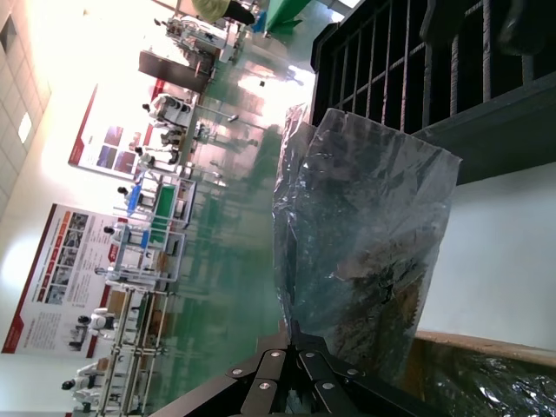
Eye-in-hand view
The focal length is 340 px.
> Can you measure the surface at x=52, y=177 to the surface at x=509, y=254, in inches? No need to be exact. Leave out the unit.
291
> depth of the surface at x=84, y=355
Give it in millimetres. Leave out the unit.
5982
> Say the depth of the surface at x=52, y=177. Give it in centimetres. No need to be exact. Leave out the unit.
628
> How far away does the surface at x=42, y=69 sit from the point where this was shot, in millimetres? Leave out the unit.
5857
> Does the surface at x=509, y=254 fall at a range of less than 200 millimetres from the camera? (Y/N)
N
